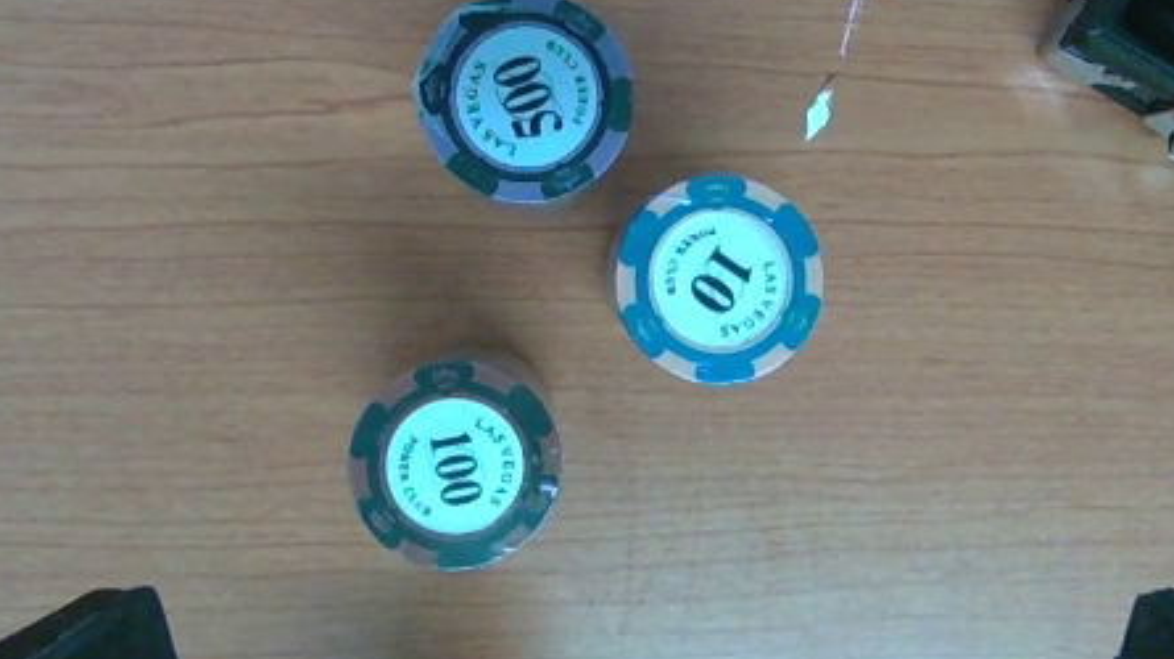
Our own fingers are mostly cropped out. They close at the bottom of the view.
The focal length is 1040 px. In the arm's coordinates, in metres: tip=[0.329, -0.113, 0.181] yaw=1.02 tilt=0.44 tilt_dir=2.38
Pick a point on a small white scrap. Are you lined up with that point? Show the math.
Small white scrap: pixel (821, 104)
Where the gripper would land: (584, 415)
Offset right in the picture ~ 0.061 m
Offset up in the picture ~ 0.080 m
Picture right, in the arm's axes = (cos(yaw), sin(yaw)) = (cos(1.02), sin(1.02)) = (0.523, 0.852)
Picture up, in the arm's axes = (-sin(yaw), cos(yaw)) = (-0.852, 0.523)
Move = offset right * picture right + offset up * picture up = 0.061 * (0.523, 0.852) + 0.080 * (-0.852, 0.523) = (-0.036, 0.094) m
Goal = tip + move = (0.329, -0.113) + (-0.036, 0.094) = (0.293, -0.019) m
Distance to move = sqrt((-0.036)**2 + 0.094**2) = 0.101 m
Lined up (within 0.02 m)? 0.101 >= 0.02, so no
